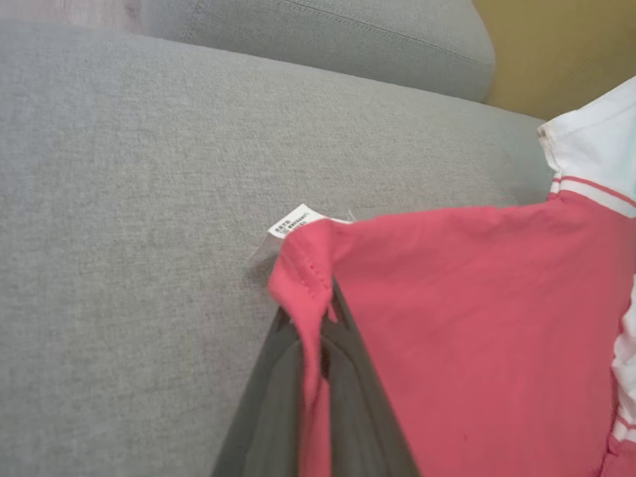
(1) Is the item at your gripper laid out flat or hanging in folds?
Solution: It is bunched at the gripper tips and hangs in loose folds.
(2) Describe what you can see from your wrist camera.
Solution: My dark gripper fingers are at a red piece of cloth with white parts and a small printed label. Behind it is a grey upholstered surface, with a mustard-yellow area in the upper right corner.
(3) Can you tell if point (x=398, y=23) is more than 30 centimeters away from the camera?
Solution: yep
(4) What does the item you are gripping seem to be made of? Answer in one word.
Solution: Fabric
(5) Point (x=534, y=450) and the cushion located at (x=330, y=42): distance? (in cm)
Solution: 47.6 centimeters
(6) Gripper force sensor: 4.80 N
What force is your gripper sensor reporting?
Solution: The gripper force sensor reads 4.80 N.
